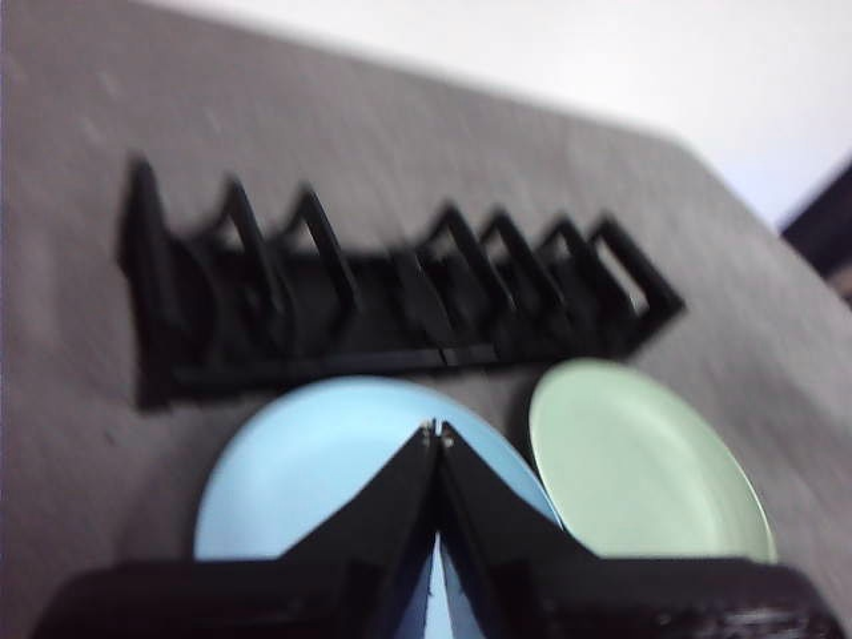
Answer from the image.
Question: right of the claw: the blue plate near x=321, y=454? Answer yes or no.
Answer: No.

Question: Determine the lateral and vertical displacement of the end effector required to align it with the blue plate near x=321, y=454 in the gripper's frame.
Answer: 7 centimetres to the left / 12 centimetres down.

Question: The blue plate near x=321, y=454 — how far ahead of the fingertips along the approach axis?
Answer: 18 centimetres.

